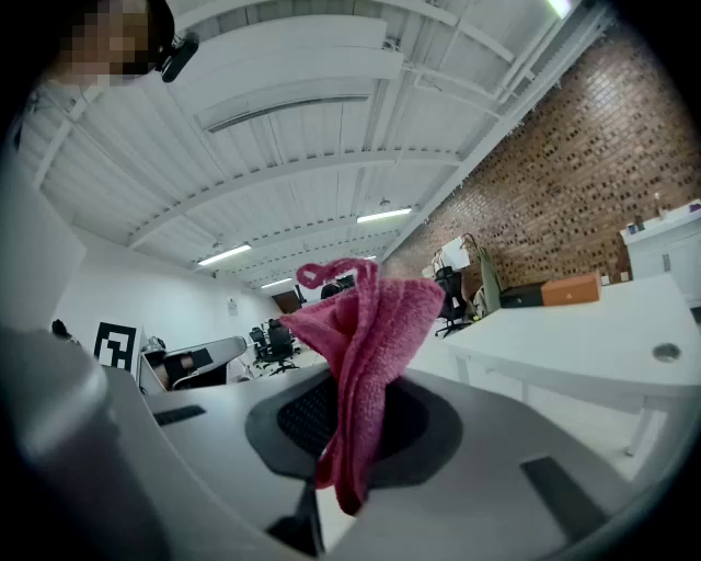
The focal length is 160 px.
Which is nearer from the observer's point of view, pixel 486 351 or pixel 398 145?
pixel 486 351

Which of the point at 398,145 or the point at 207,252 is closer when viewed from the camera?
the point at 398,145

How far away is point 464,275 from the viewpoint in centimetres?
294.5

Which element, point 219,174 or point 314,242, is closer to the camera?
point 219,174

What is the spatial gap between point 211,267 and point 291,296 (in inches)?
130.18

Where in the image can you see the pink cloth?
(367,328)

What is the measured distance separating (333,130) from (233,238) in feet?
9.175

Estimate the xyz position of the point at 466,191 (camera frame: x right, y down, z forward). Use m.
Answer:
(1.972, -1.568, 2.358)

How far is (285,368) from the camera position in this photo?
2.993 m

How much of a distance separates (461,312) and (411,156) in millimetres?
2541

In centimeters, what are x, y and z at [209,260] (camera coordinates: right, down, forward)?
(-278.4, -38.8, 257.1)

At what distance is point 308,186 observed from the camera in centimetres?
236.8

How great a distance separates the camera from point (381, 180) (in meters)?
2.661

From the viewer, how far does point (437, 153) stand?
213.4cm

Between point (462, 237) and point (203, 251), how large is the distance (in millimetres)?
5108

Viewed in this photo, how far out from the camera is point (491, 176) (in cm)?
180.0

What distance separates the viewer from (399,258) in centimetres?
572.2

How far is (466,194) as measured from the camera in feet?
7.813
